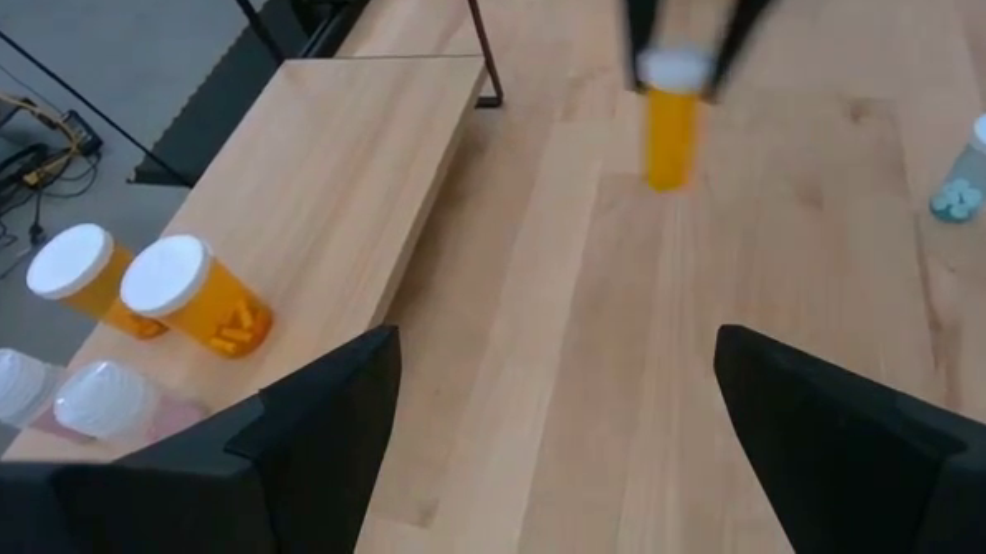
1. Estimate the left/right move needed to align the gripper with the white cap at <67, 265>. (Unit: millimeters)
246 left
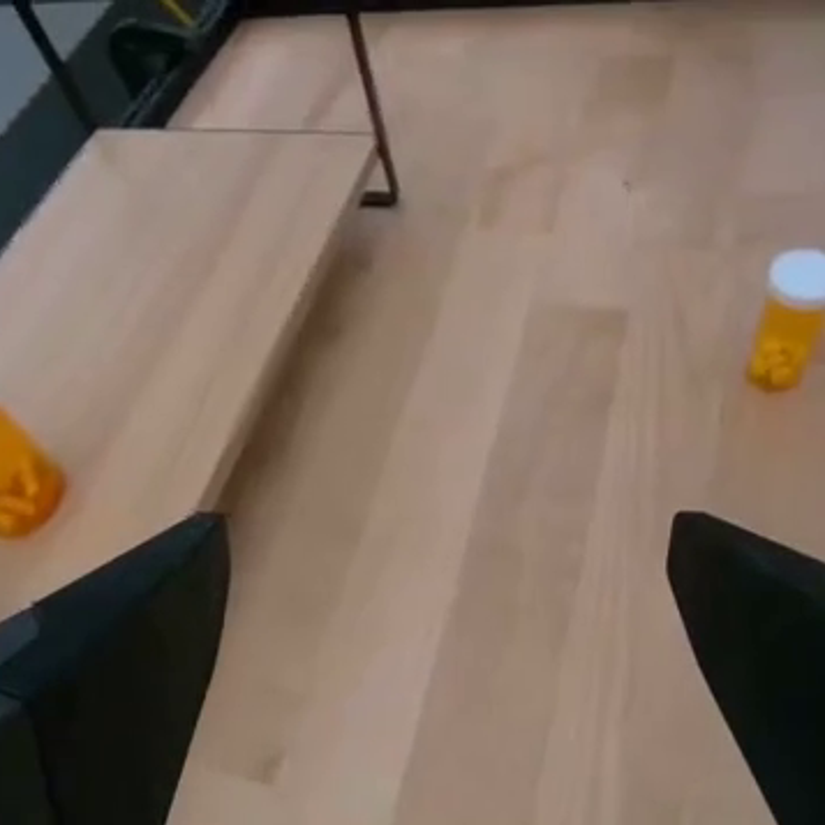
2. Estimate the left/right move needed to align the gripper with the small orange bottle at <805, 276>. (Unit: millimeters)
151 right
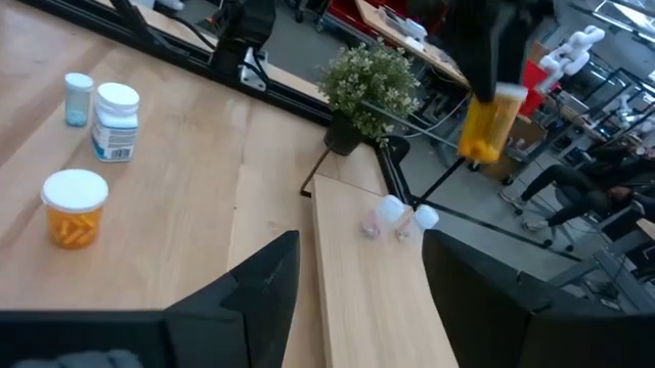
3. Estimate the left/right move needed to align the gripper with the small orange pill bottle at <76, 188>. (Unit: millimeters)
226 left
